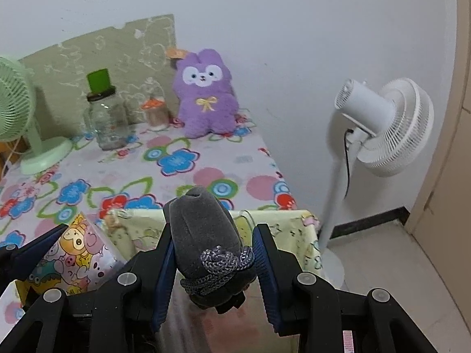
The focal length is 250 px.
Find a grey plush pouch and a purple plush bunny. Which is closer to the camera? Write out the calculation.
Grey plush pouch: at (214, 262), depth: about 9.9 cm
Purple plush bunny: at (203, 82), depth: about 53.7 cm
Depths: 9.9 < 53.7
Answer: grey plush pouch
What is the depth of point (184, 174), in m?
0.450
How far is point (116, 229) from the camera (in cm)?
23.0
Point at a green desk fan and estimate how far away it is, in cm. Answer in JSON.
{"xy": [5, 109], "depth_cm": 38.6}
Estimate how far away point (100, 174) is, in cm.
48.0
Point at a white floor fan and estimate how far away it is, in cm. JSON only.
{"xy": [393, 118], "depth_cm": 51.7}
